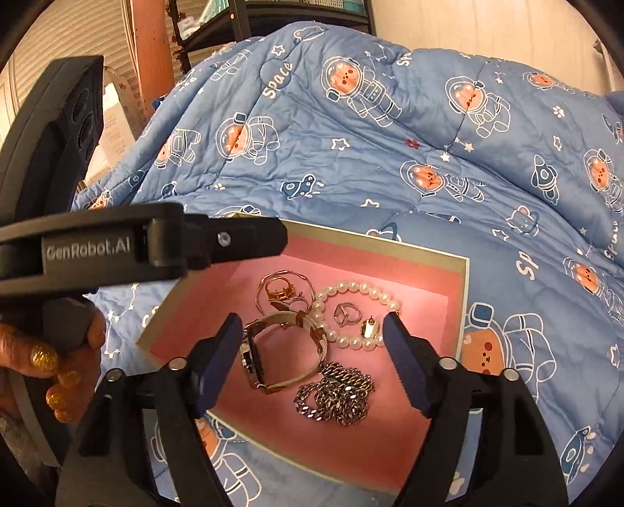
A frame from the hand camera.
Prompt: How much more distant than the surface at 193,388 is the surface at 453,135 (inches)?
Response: Just about 7.9 inches.

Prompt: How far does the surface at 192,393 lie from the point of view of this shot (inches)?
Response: 2.4 inches.

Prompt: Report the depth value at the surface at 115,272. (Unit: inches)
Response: Looks like 1.9 inches.

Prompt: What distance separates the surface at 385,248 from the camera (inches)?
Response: Maybe 6.5 inches.

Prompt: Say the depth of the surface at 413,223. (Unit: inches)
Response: About 8.2 inches from the camera.

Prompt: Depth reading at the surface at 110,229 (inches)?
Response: I'd estimate 1.9 inches.

